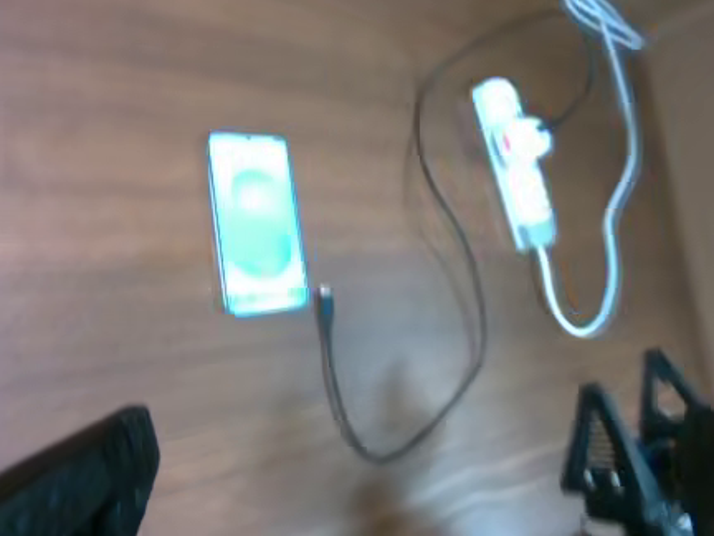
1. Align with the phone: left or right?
Left
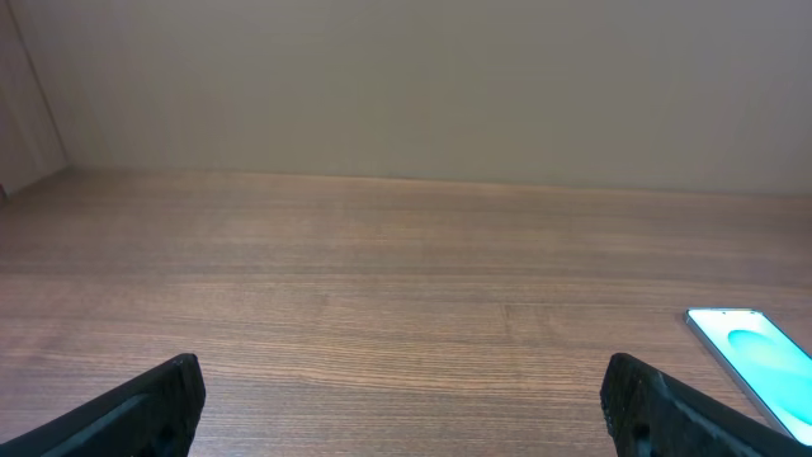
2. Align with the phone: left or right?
Right
